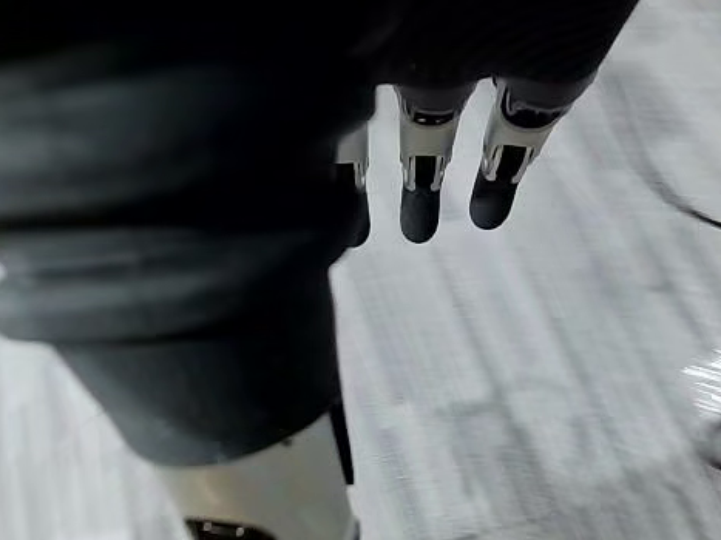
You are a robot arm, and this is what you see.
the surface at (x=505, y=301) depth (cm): 58.6
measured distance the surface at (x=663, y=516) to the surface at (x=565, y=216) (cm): 37.4
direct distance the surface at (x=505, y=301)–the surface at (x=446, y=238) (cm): 11.9
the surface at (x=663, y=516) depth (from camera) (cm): 46.0
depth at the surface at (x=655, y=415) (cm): 50.0
